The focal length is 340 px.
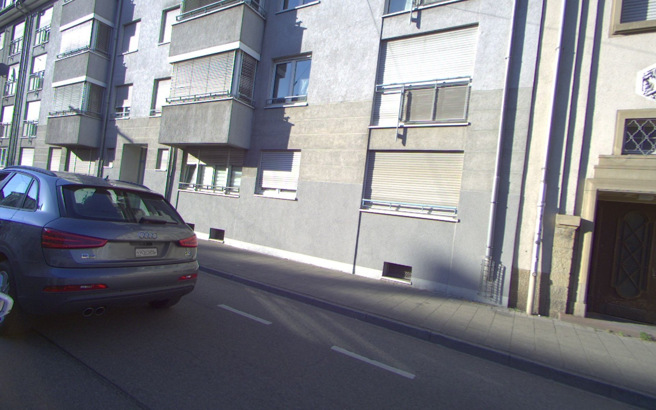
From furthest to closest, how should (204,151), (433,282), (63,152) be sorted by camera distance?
(63,152) → (204,151) → (433,282)

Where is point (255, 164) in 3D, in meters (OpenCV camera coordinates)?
(-2.28, -1.46, 10.37)

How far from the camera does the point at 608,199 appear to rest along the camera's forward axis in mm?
6437

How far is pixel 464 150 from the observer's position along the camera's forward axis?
285 inches

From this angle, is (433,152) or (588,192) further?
(433,152)

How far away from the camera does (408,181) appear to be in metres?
7.94

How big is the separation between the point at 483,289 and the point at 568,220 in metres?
1.96

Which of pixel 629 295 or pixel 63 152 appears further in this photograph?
pixel 63 152

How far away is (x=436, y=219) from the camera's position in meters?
7.45

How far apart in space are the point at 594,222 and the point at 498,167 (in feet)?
6.11

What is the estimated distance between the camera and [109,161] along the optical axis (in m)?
15.2

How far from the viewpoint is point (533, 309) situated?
6.26 m

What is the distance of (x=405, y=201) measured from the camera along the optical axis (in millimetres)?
7942

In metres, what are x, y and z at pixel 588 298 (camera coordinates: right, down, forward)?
(4.68, 1.47, 6.09)

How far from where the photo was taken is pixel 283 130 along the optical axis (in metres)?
9.89

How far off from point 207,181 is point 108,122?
7.26 meters

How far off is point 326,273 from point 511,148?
4.77 meters

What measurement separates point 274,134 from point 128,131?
322 inches

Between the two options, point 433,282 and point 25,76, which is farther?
point 25,76

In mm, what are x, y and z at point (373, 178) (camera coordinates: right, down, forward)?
(1106, -856, 8364)

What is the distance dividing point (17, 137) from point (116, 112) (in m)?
11.3

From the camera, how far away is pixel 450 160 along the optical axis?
7464 mm

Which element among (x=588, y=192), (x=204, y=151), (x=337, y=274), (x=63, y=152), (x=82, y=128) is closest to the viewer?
(x=588, y=192)
